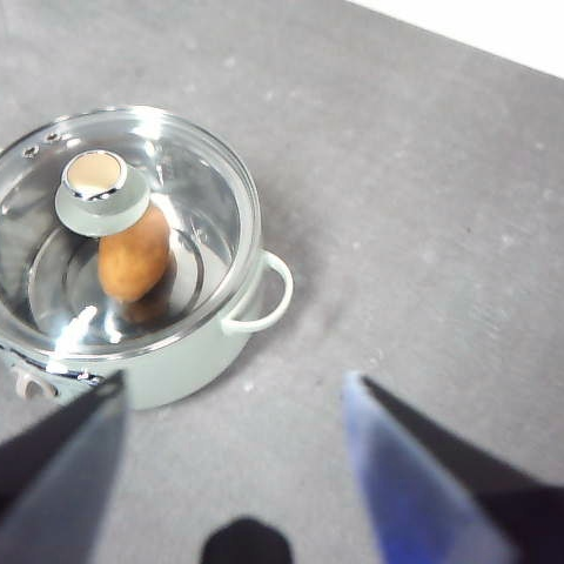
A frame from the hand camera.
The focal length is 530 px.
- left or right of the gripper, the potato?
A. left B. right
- A
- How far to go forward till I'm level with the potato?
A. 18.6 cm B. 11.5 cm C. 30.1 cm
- C
